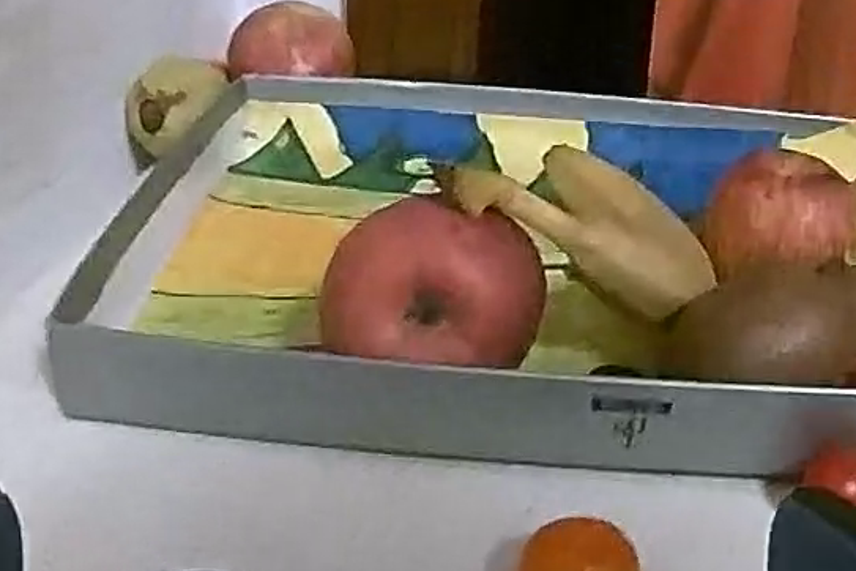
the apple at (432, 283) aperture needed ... 6.7 cm
